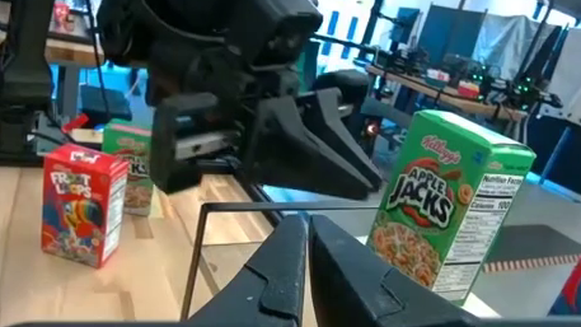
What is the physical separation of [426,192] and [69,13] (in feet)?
5.597

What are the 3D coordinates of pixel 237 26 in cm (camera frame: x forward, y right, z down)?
(26.8, -3.5, -8.8)

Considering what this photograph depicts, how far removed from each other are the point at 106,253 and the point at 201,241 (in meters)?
0.231

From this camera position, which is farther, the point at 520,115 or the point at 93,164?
the point at 520,115

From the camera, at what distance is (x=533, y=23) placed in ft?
12.419

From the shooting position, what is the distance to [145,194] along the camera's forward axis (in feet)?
1.860

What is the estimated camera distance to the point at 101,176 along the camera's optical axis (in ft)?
1.368

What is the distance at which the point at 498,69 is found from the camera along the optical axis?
369.9 centimetres

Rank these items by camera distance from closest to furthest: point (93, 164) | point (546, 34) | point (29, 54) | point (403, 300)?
1. point (403, 300)
2. point (93, 164)
3. point (29, 54)
4. point (546, 34)

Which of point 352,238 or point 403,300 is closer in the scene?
point 403,300

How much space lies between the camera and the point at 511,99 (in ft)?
11.704

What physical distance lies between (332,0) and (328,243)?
17.848 ft

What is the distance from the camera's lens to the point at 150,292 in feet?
1.454

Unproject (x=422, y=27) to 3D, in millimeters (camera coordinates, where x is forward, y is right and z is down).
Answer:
(4480, 1402, -1445)

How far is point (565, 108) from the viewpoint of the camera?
12.831ft

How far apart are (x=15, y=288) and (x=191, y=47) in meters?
0.302

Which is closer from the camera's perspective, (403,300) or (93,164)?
(403,300)

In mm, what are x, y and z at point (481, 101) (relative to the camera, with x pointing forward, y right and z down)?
(3482, 1568, -512)

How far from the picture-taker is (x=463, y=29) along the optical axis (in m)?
4.065

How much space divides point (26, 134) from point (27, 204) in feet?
0.465

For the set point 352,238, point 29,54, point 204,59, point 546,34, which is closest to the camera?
point 352,238

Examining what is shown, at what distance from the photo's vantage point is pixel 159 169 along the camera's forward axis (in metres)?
0.226

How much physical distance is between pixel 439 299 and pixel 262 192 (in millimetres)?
649
